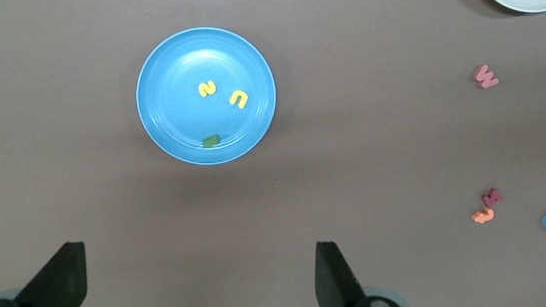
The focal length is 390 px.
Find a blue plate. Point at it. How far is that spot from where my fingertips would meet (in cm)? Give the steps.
Where the fingertips would meet: pixel (202, 250), depth ≈ 16.4 cm
Blue plate: pixel (193, 121), depth ≈ 57.6 cm
Ahead = object depth - fingertip depth = 57.6 - 16.4 = 41.2 cm
Right of the fingertips ≈ -3.8 cm
Down from the fingertips ≈ -3.5 cm
Distance = √(ahead² + right² + down²) = √(41.2² + (-3.8)² + (-3.5)²) = 41.5 cm
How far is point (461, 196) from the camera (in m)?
0.612
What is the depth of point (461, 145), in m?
0.599
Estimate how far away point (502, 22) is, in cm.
57.1
